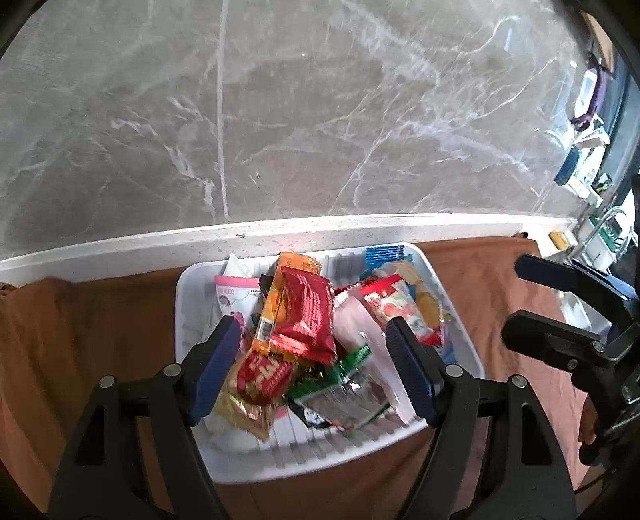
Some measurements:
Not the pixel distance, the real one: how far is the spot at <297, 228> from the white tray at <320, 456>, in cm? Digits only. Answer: 23.3
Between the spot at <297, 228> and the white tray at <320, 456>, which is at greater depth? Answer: spot at <297, 228>
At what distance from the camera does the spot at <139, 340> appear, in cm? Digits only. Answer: 21.2
